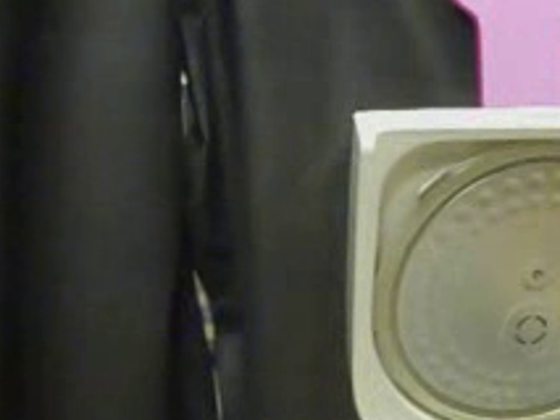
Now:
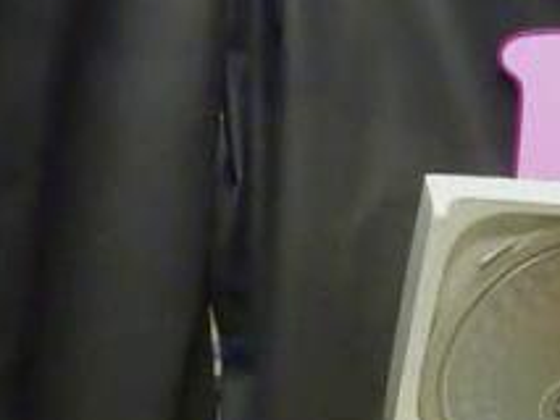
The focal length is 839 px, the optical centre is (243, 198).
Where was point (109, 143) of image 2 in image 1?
[70, 115]
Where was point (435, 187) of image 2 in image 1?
[364, 123]
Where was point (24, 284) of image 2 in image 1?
[1, 259]
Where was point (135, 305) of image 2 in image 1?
[116, 271]
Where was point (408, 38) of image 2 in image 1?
out of view
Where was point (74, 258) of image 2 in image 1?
[49, 230]
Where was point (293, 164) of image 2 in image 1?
[257, 120]
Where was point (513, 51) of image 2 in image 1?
out of view
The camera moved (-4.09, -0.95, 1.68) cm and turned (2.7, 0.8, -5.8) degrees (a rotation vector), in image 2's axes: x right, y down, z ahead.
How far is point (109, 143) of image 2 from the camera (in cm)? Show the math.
Same point in image 1: (70, 115)
Lens distortion: too large to triangulate
Depth ≈ 71.4 cm
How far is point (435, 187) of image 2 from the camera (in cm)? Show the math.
Same point in image 1: (364, 123)
Lens distortion: too large to triangulate
Depth ≈ 45.7 cm
